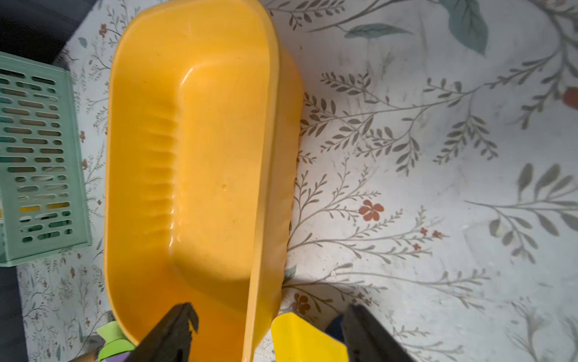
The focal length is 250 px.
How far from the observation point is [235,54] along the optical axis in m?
0.210

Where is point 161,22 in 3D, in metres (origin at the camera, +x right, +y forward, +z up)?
(-0.100, 0.183, 0.116)

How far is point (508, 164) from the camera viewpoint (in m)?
0.146

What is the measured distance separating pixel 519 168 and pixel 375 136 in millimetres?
76

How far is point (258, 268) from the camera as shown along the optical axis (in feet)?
0.465

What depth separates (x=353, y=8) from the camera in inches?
6.93

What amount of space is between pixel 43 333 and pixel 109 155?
1.669 feet

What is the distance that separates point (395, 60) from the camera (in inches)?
6.57

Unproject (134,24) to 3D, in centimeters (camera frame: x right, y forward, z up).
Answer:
(-12.4, 18.5, 11.6)

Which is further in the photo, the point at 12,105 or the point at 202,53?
the point at 12,105

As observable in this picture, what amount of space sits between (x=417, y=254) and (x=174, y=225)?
0.229 metres

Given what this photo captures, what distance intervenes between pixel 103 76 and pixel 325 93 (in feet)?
1.060

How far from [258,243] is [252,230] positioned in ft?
0.250

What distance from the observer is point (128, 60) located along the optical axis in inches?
7.98

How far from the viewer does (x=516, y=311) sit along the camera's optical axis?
14.8 centimetres

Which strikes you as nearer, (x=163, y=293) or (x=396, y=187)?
(x=396, y=187)

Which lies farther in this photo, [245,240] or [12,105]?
[12,105]

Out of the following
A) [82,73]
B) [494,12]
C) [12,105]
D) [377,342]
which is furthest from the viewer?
[82,73]

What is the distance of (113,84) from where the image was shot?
0.202 metres

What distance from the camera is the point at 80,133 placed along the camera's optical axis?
354 millimetres

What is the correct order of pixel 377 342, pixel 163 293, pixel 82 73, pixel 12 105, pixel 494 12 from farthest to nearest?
pixel 82 73, pixel 12 105, pixel 163 293, pixel 494 12, pixel 377 342

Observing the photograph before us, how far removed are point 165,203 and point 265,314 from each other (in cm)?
15.7

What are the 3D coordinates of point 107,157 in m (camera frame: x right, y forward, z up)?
(-0.163, 0.207, 0.020)
